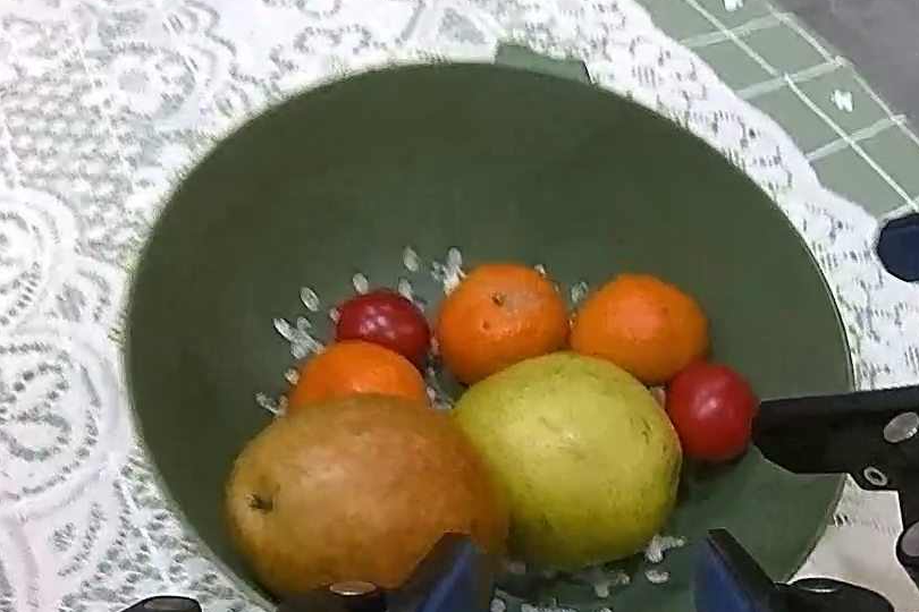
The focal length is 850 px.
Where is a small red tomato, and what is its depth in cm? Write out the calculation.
Location: (708, 398)
Opposite edges: (694, 364), (734, 458)
Apparent size = √((734 − 694)² + (458 − 364)²) = 102 px
Physical size ≈ 3.2 cm
Depth = focal length × physical size / apparent size = 850 × 3.2 / 102 = 26.7 cm
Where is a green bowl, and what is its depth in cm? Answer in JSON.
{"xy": [355, 184], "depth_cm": 27.6}
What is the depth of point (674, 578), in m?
0.256
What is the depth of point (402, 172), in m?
0.284
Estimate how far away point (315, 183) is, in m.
0.263
